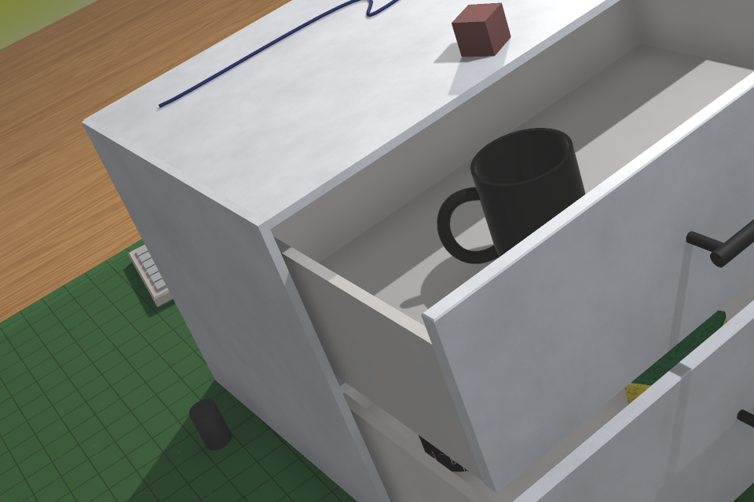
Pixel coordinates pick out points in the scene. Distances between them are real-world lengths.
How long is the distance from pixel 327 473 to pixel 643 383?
0.28 metres

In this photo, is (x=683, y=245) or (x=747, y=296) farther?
(x=747, y=296)

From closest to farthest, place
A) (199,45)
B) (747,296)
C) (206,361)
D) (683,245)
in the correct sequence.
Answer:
(683,245) → (747,296) → (206,361) → (199,45)

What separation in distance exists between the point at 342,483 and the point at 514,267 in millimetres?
380

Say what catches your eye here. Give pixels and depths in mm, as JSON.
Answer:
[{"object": "cylinder", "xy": [210, 424], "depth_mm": 1050}, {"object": "block", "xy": [481, 30], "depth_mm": 837}]

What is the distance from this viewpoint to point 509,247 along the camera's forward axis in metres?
0.83

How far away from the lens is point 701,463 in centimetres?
78.7

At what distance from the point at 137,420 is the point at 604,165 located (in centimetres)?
52.4

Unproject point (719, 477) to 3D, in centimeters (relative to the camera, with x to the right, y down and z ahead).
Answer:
(24.0, 15.9, 80.5)

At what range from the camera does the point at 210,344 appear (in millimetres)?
1080

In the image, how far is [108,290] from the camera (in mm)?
1369

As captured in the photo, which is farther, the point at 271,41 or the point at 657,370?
the point at 271,41

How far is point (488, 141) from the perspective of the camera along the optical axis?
3.400ft

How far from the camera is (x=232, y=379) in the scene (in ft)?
3.57

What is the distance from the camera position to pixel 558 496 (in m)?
0.71

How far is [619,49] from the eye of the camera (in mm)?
1095

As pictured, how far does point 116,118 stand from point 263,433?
318mm

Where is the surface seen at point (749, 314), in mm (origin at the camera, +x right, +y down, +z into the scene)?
(250, 42, 772)
